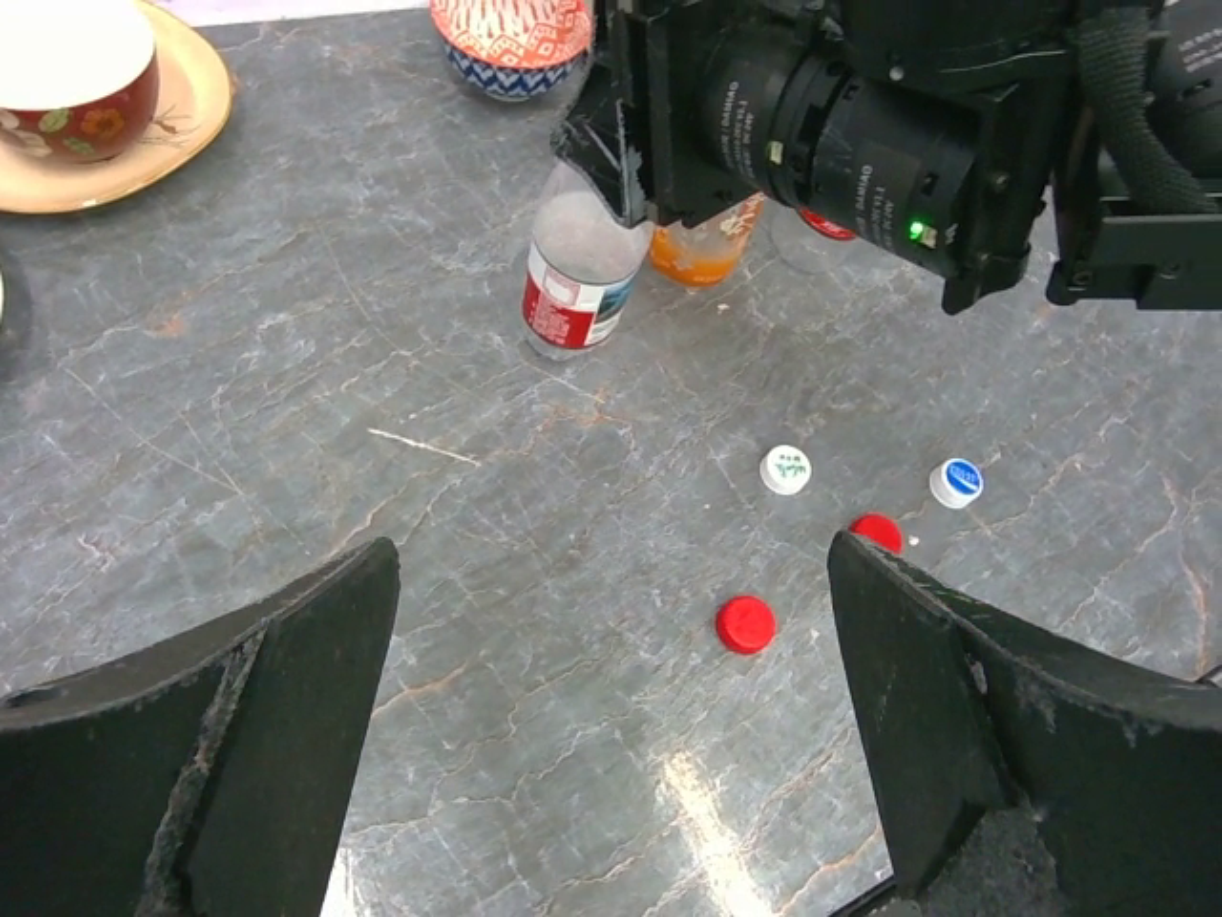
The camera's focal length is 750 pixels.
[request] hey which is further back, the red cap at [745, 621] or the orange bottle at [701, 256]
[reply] Probably the orange bottle.
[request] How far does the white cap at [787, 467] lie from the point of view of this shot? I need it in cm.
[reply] Around 46.7cm.
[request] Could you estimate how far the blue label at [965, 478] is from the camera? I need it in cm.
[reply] Roughly 48.5cm.
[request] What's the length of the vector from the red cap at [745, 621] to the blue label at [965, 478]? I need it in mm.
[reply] Estimated: 186mm.
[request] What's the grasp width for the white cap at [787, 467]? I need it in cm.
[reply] About 3.1cm, judging by the image.
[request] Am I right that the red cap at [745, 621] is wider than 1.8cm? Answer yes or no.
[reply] Yes
